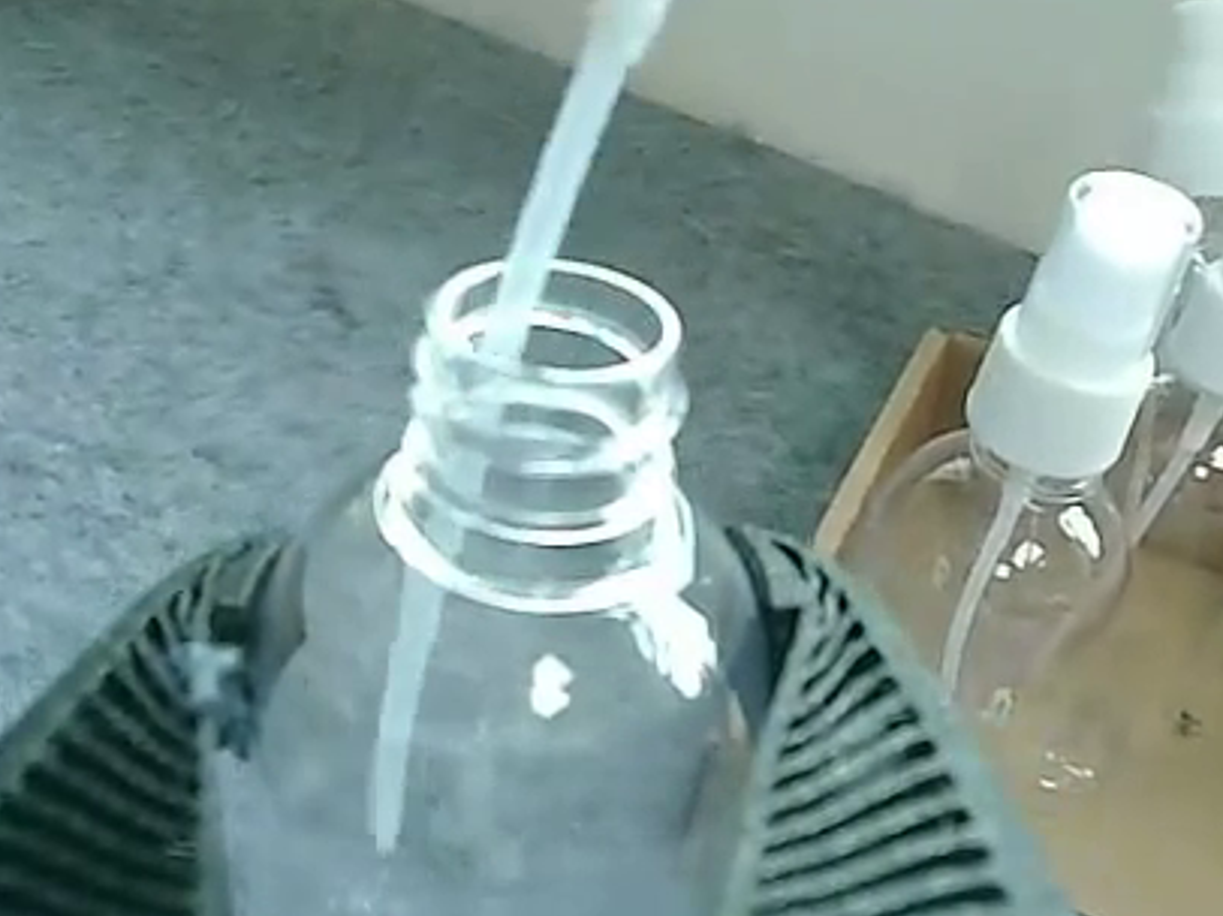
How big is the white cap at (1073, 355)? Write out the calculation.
Physical size ≈ 4.5 cm
Opposite edges: (1024, 469), (1150, 179)
Size in the image = √((1150 - 1024)² + (469 - 179)²) = 316 px
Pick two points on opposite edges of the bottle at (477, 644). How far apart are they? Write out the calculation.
Physical size ≈ 3.6 cm
Opposite edges: (293, 644), (757, 644)
Size in the image = 757 - 293 = 464 px
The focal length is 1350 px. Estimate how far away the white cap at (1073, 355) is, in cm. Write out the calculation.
Distance = focal length × physical size / size in the image = 1350 × 4.5 / 316 = 19.2 cm
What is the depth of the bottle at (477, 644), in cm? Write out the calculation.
Distance = focal length × physical size / size in the image = 1350 × 3.6 / 464 = 10.5 cm
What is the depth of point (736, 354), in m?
0.404
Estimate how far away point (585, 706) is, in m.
0.100
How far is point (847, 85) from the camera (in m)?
0.496
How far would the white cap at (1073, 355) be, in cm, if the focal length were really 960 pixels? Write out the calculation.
Distance = focal length × physical size / size in the image = 960 × 4.5 / 316 = 13.7 cm
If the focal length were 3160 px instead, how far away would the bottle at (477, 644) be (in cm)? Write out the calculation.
Distance = focal length × physical size / size in the image = 3160 × 3.6 / 464 = 24.5 cm
